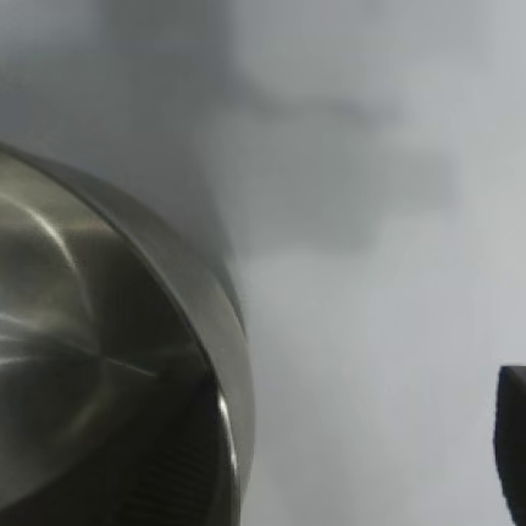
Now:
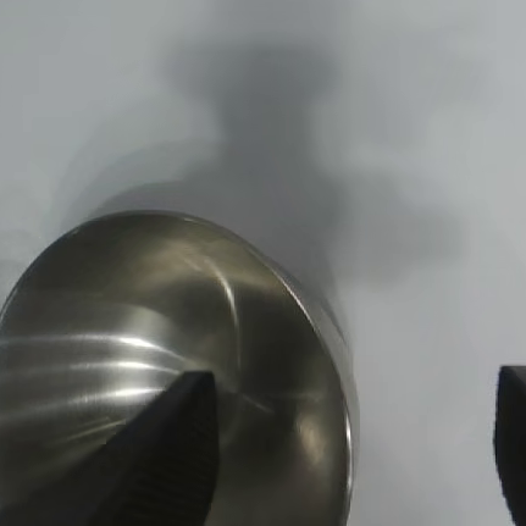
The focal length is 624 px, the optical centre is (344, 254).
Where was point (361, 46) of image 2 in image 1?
out of view
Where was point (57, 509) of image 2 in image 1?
on the gripper
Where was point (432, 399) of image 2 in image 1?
[364, 361]
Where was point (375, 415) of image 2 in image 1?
[290, 380]
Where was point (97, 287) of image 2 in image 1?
out of view
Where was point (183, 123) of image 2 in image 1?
out of view
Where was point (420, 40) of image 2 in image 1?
out of view
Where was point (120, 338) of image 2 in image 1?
out of view
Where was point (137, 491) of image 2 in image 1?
on the gripper
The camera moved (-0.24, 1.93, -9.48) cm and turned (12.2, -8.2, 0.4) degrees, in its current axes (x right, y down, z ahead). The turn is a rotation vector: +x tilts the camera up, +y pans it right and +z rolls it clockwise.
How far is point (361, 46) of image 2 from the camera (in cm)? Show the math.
Match in image 1: out of view, so can't triangulate
Estimated depth ~ 36.1 cm
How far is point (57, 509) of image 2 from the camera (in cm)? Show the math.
Match in image 1: it moves with the camera, so can't triangulate
Estimated depth ~ 7.4 cm
